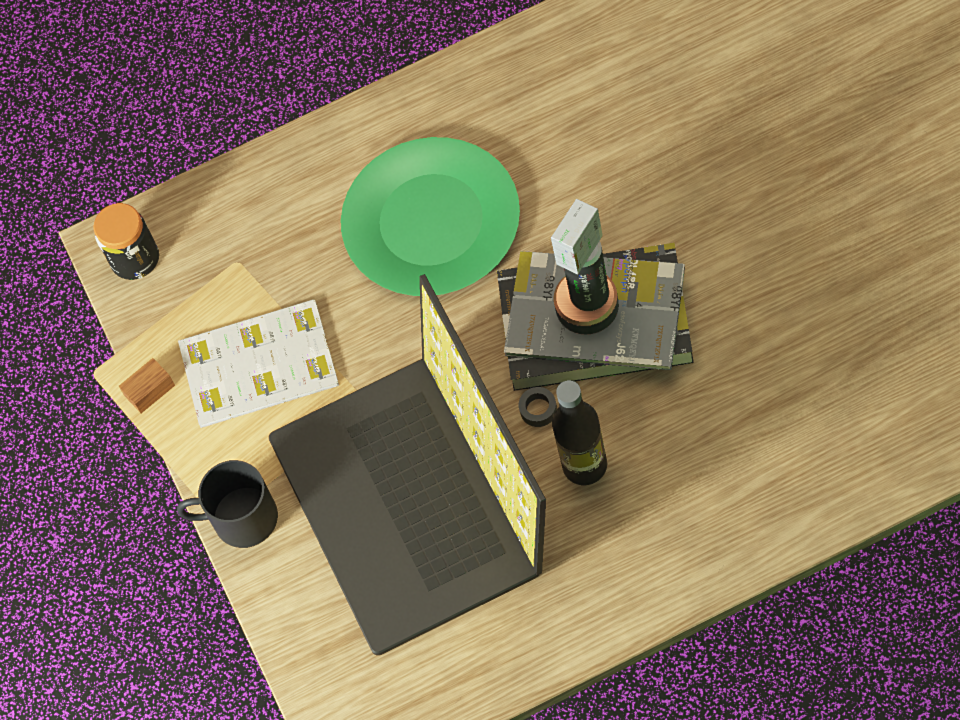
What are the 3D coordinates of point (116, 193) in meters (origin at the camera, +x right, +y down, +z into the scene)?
(-0.666, -0.305, 4.769)

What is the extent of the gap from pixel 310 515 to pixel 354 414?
6.07 inches

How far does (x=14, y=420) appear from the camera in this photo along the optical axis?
459.3 centimetres

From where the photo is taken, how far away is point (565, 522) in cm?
340.8

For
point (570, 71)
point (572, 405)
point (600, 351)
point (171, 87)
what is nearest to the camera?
point (572, 405)

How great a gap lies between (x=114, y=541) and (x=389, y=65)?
103.2 centimetres

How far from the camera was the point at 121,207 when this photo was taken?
3.575m

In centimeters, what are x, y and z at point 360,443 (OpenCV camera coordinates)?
(-16.0, 11.2, 347.9)

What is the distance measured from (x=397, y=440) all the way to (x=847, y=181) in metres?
0.715

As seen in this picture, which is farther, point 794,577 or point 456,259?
point 456,259

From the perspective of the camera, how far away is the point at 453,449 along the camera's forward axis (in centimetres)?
346.0

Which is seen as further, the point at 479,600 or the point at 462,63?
the point at 462,63

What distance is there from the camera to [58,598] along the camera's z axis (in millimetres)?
4436

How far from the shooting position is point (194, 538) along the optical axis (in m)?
4.452

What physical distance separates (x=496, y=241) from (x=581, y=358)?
23.6 cm

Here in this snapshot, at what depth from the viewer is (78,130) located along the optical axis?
483.8cm

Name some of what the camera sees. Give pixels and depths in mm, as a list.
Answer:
- book [616, 344]: 3457 mm
- bottle [578, 436]: 3295 mm

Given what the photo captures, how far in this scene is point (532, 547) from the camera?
3.324m
